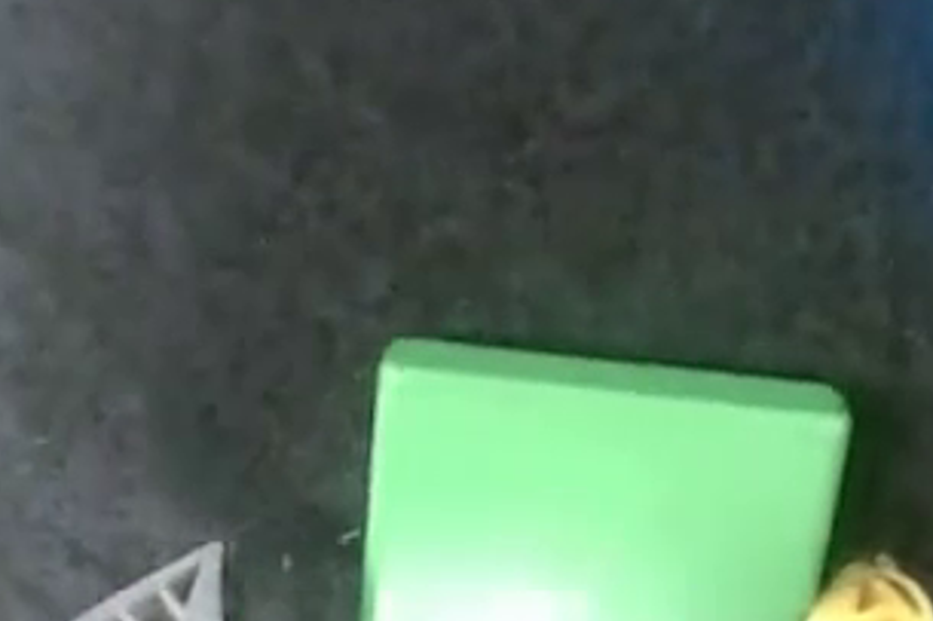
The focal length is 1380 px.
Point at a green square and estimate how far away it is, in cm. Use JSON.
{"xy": [598, 533], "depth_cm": 10.8}
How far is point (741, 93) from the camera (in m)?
0.10
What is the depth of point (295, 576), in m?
0.12
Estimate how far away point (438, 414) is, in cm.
10.9
